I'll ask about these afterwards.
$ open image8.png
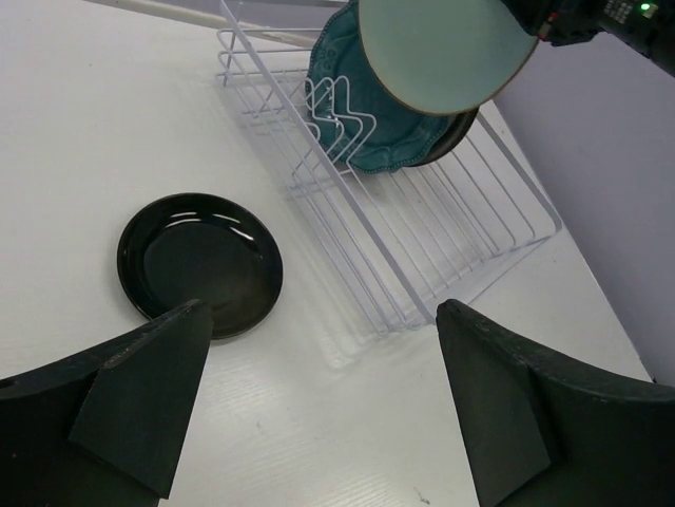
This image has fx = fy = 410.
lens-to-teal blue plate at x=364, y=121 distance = 498 millimetres
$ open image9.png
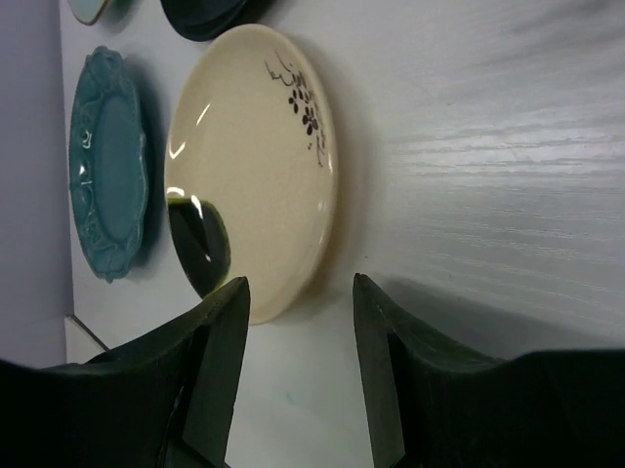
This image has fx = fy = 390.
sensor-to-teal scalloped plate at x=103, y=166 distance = 381 millimetres
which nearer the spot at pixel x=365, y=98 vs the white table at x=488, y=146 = the white table at x=488, y=146
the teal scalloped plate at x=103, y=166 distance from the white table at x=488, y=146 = 374 millimetres
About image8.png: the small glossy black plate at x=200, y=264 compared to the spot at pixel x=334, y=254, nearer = the small glossy black plate at x=200, y=264
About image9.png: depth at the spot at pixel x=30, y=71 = 498 millimetres
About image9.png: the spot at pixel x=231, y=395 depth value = 119 millimetres
